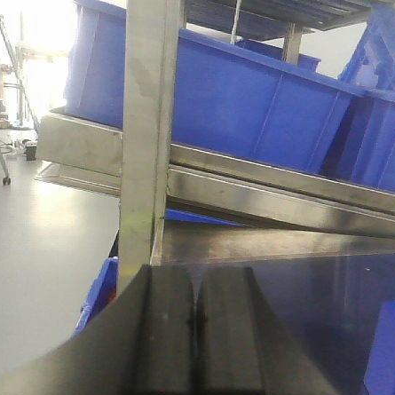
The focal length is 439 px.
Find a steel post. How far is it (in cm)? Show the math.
Location: (147, 132)
Endpoints: (122, 144), (170, 147)
Size in pixels = √((170 − 122)² + (147 − 144)²) = 48 px
Actual size ≈ 6.4 cm
Depth = focal length × actual size ÷ size in pixels = 439 × 6.4 ÷ 48 = 58.5 cm
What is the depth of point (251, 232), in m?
0.606
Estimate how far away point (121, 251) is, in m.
0.618
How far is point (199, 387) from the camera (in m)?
0.078
